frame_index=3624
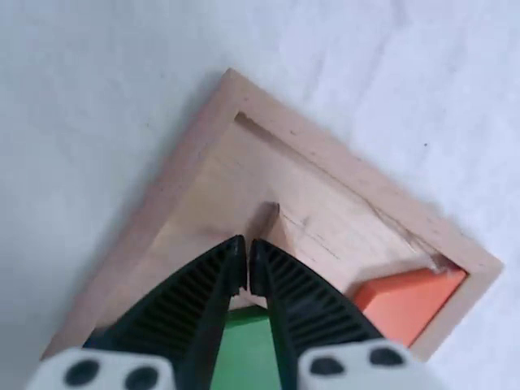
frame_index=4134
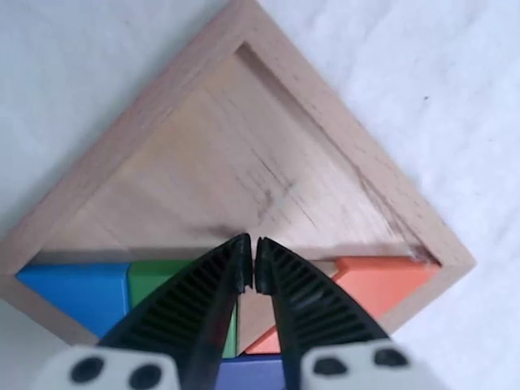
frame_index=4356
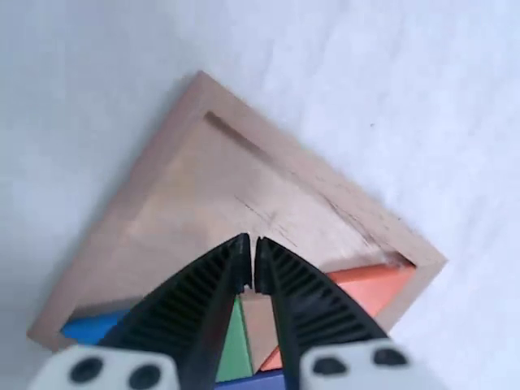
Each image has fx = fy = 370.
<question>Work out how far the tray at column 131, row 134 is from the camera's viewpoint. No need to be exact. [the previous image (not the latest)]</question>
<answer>Around 10 centimeters.</answer>
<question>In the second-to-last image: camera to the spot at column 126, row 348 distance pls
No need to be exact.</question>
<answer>Around 8 centimeters.</answer>
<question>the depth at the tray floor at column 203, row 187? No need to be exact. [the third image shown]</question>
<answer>Around 13 centimeters.</answer>
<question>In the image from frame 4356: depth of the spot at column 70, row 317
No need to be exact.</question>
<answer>Around 14 centimeters.</answer>
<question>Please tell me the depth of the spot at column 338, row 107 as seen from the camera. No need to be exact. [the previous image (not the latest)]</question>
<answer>Around 11 centimeters.</answer>
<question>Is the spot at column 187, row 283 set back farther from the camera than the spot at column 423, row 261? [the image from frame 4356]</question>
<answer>No.</answer>
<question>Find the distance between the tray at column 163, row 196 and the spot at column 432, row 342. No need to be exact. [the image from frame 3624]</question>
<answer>Around 11 centimeters.</answer>
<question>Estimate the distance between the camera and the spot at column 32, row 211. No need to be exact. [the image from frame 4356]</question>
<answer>Around 13 centimeters.</answer>
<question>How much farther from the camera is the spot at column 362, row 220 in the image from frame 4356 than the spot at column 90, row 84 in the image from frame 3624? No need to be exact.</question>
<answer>2 centimeters.</answer>
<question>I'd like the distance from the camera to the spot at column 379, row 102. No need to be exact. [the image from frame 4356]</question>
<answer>Around 13 centimeters.</answer>
